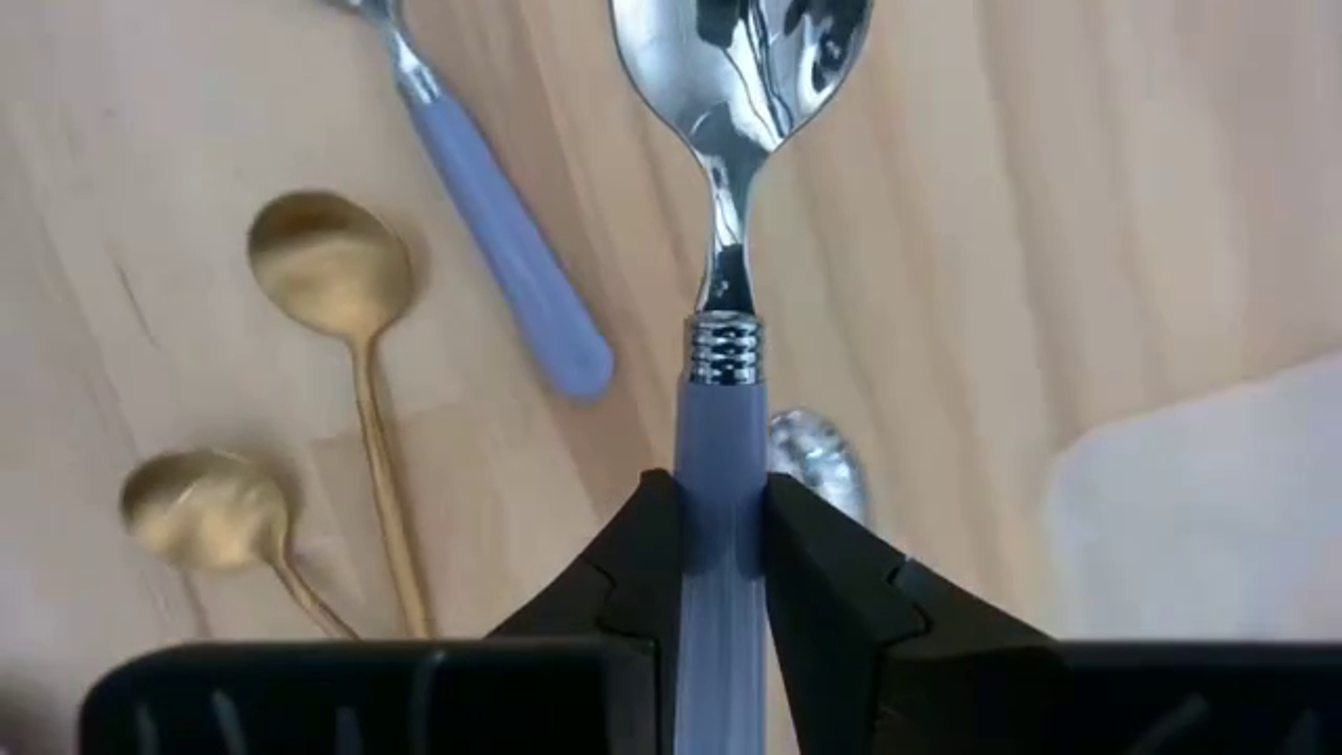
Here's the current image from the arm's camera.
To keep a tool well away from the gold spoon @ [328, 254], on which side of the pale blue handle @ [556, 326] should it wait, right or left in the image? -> Right.
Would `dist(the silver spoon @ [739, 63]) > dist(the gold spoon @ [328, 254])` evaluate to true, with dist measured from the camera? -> No.
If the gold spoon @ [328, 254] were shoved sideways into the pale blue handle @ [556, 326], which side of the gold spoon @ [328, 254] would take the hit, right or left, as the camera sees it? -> Right.
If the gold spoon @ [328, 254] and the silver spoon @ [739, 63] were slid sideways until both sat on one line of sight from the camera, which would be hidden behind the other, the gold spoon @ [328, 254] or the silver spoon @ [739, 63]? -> The gold spoon.
